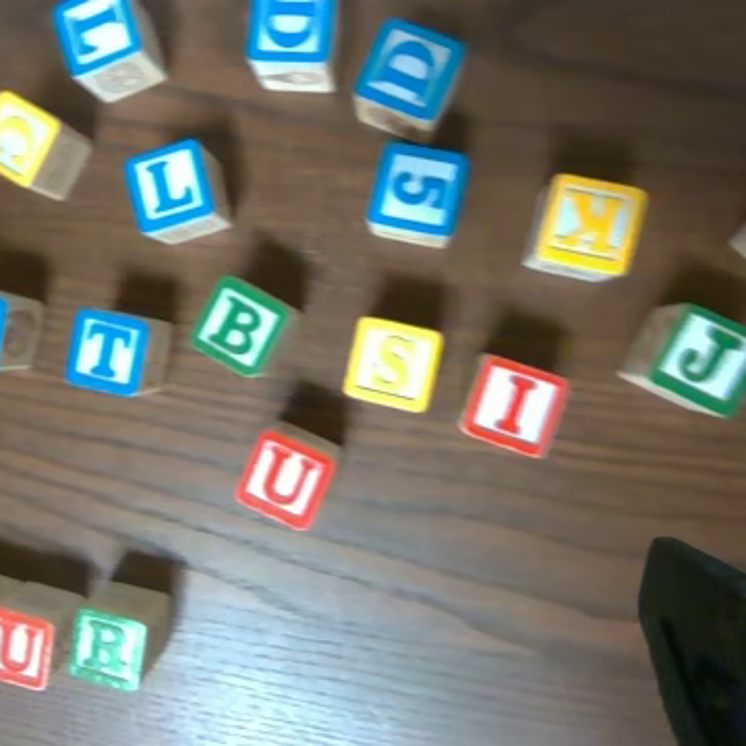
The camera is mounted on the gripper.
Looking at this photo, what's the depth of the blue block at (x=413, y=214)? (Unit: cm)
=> ~24.1 cm
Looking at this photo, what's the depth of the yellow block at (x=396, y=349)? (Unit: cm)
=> ~24.4 cm
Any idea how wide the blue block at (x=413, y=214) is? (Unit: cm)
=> ~3.2 cm
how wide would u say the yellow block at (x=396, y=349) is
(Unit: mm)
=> ~31 mm
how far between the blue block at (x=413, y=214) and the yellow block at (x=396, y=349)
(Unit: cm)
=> ~4.9 cm
